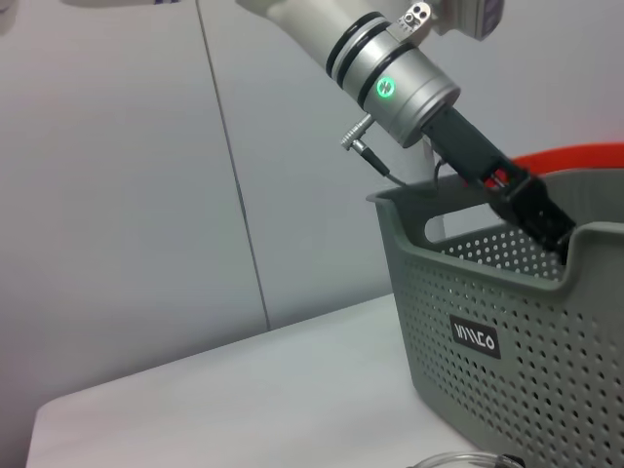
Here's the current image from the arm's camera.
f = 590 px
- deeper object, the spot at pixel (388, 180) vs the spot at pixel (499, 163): The spot at pixel (388, 180)
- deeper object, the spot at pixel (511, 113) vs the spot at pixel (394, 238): The spot at pixel (511, 113)
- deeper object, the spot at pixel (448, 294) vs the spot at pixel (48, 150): The spot at pixel (48, 150)
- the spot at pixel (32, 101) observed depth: 0.752 metres
